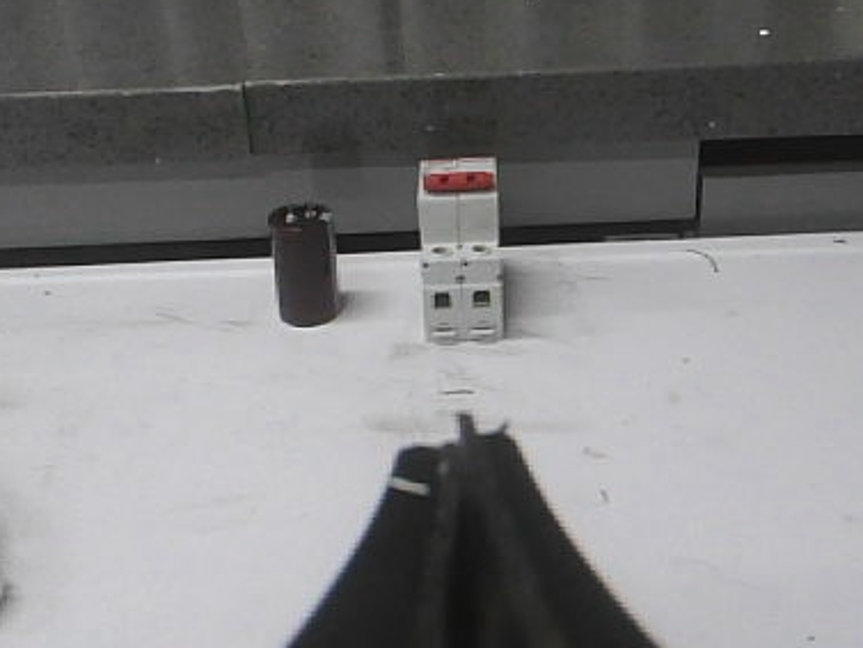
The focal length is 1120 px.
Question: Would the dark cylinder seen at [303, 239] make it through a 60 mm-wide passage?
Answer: yes

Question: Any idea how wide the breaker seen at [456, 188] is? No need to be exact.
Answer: 34 mm

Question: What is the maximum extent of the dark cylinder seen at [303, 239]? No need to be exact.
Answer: 58 mm

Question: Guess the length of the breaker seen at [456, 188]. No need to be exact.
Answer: 82 mm

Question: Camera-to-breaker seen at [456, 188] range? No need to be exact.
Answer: 496 mm

